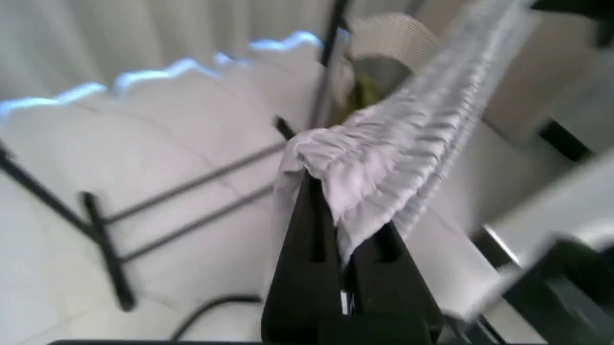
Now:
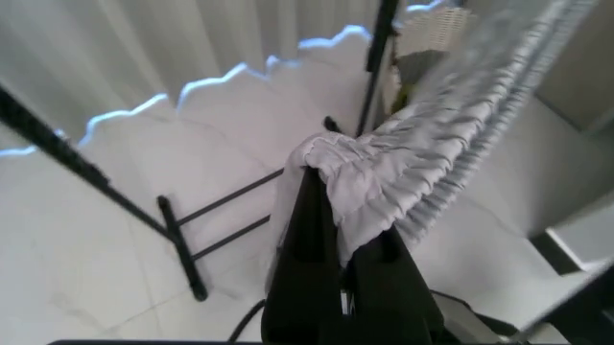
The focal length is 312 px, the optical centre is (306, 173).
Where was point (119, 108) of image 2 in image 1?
[40, 95]
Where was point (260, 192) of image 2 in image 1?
[204, 190]
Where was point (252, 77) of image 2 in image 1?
[200, 74]
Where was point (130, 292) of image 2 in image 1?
[36, 305]
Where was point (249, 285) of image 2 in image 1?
[188, 291]
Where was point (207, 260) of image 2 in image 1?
[138, 263]
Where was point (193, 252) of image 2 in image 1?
[121, 254]
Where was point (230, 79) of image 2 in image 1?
[176, 74]
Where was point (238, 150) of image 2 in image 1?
[181, 147]
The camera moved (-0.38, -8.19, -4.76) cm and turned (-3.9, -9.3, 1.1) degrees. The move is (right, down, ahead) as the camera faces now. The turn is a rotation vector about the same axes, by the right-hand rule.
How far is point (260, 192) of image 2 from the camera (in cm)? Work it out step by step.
In image 1: (204, 190)
Lens distortion: small
Without the rotation = (204, 190) rotated by (3.9, 9.3, -1.1) degrees = (258, 170)
Parallax in y = 170 - 192 = -22 px
Pixels from centre = 170 - 173 = -3 px
Depth = (focal length * move down - pixels from centre * move ahead) / parallax = (312 * (-8.19) - (-3) * (-4.76)) / (-22) = (-2555.28 - 14.28) / (-22) = -2569.56 / (-22) = 116.8 cm
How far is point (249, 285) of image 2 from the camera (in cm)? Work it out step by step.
In image 1: (188, 291)
Lens distortion: small
Without the rotation = (188, 291) rotated by (3.9, 9.3, -1.1) degrees = (247, 264)
Parallax in y = 264 - 285 = -21 px
Pixels from centre = 264 - 173 = 91 px
Depth = (focal length * move down - pixels from centre * move ahead) / parallax = (312 * (-8.19) - 91 * (-4.76)) / (-21) = (-2555.28 - (-433.16)) / (-21) = -2122.12 / (-21) = 101.1 cm
